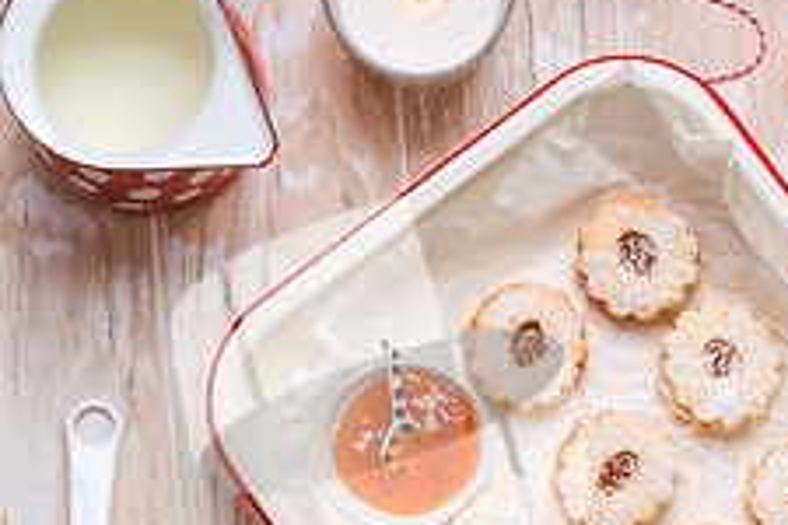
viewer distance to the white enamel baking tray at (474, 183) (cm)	76
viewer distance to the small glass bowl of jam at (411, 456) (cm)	79
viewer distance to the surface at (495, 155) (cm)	76
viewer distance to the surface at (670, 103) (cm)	76
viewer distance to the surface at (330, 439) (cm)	78
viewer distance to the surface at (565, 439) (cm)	80
